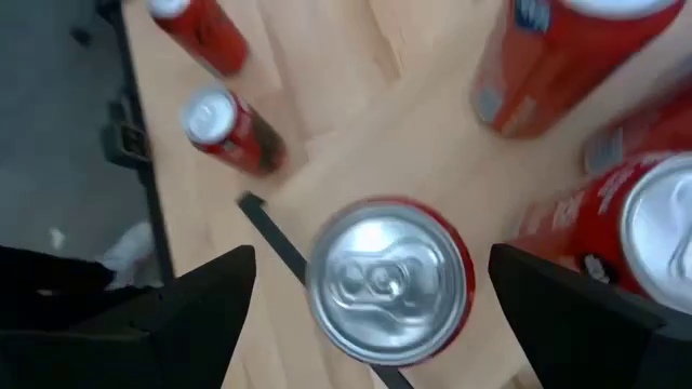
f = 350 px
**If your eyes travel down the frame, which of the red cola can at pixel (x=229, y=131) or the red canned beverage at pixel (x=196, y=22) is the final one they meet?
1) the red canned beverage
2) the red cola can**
2

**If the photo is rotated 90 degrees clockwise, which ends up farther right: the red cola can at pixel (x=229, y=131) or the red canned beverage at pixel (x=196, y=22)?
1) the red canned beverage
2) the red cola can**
1

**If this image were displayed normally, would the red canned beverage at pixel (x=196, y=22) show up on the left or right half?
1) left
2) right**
1

